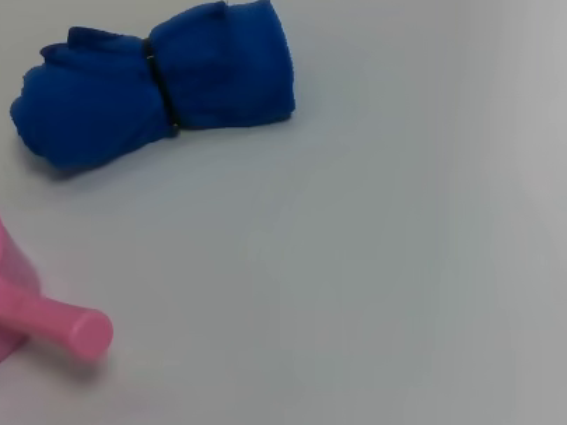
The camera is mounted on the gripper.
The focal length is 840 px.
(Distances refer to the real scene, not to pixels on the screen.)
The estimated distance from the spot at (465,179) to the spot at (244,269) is 0.114 m.
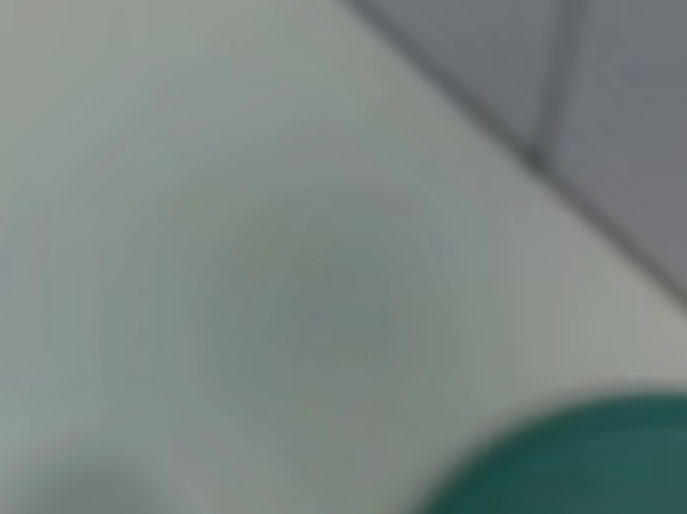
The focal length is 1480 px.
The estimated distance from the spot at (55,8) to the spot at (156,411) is 0.178 m.
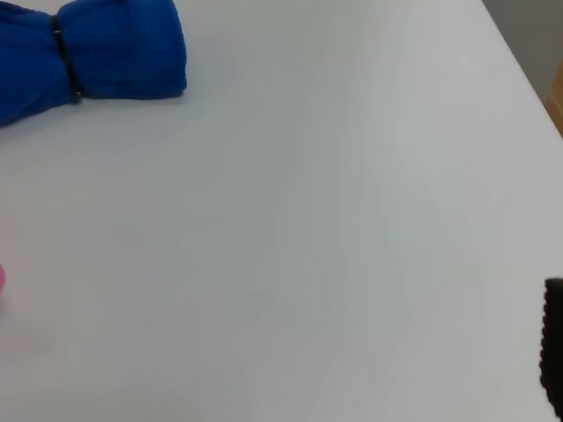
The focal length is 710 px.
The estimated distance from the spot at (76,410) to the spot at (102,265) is 0.073 m.
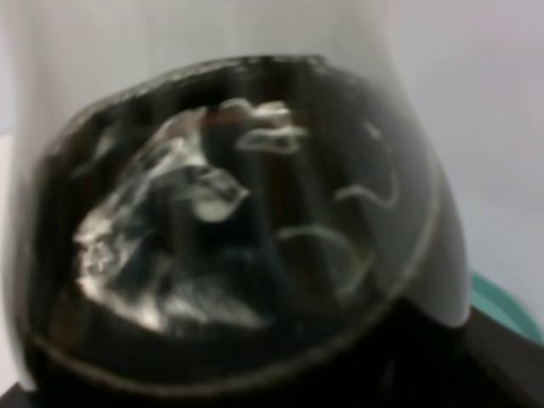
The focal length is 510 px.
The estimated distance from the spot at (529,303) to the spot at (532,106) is 0.169 m.
